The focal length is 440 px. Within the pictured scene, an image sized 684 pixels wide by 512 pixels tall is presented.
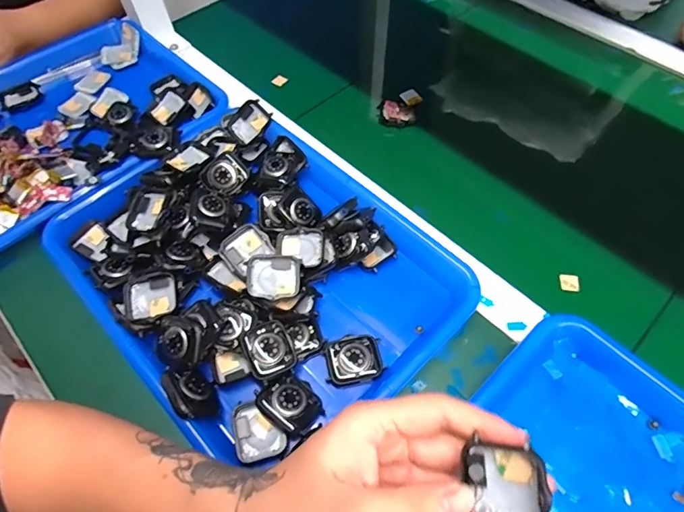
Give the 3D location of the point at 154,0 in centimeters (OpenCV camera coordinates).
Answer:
(-23.2, -31.6, 54.4)

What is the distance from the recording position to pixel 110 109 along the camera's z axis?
0.495 meters

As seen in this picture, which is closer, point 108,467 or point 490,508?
point 490,508

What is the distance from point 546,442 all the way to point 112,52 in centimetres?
63.2

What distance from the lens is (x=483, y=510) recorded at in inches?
8.38

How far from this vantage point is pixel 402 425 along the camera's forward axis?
0.722 feet

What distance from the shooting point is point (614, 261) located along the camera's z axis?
599 mm

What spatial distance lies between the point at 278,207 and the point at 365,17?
620mm

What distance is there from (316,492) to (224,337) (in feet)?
0.565

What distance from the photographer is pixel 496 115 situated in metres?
0.773

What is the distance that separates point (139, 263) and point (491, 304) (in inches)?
12.18

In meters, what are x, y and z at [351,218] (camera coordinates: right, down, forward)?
(0.009, -0.033, 0.390)

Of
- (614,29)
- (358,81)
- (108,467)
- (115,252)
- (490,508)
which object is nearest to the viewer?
(490,508)

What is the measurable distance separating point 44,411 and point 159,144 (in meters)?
0.260

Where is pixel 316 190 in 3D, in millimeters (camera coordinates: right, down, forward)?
(-25, -66, 442)

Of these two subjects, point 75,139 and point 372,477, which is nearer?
point 372,477

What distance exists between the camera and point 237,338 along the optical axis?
34.9 centimetres

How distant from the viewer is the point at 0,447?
268 millimetres

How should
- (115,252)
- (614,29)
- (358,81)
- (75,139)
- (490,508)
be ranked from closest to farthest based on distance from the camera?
1. (490,508)
2. (115,252)
3. (75,139)
4. (614,29)
5. (358,81)

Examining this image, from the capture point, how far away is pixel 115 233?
0.397m

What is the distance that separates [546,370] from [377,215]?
0.189 metres

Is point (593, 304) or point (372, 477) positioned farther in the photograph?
point (593, 304)

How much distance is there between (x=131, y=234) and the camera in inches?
15.47
